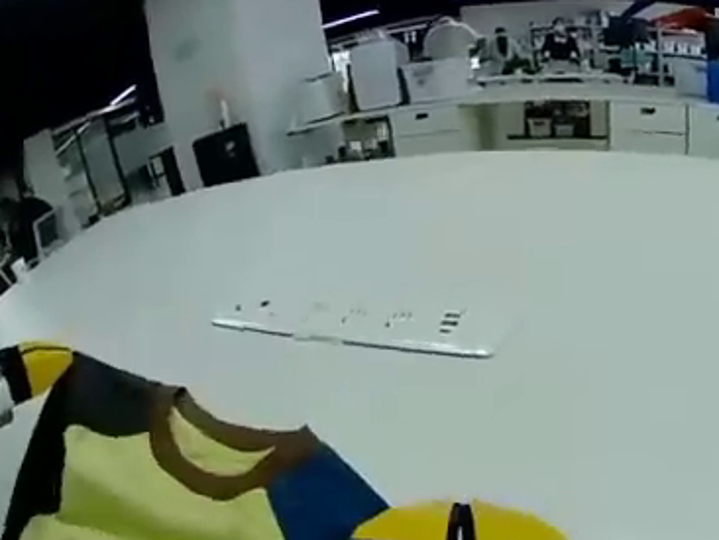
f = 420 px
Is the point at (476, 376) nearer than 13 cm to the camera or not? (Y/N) N
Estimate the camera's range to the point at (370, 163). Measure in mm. Close to 832 mm.
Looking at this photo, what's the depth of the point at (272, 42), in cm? 259.0 cm from the camera.
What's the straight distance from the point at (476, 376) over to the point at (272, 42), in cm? 297.4 cm or so.
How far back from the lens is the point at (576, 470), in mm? Maybe 170 mm.
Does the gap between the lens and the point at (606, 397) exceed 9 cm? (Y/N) Y
